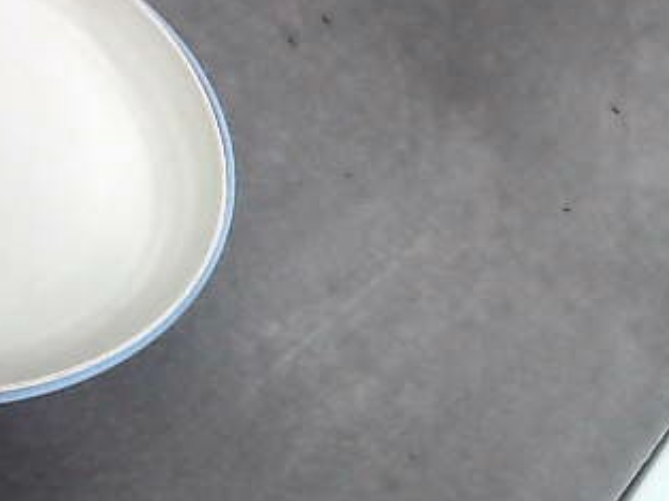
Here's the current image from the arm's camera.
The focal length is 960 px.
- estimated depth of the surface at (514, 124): 49.7 centimeters
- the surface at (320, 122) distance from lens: 45.2 centimeters
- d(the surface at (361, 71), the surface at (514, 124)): 8.5 centimeters
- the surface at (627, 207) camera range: 49.7 centimeters
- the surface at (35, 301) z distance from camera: 35.0 centimeters
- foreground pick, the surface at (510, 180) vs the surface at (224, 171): The surface at (224, 171)
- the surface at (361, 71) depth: 47.5 centimeters
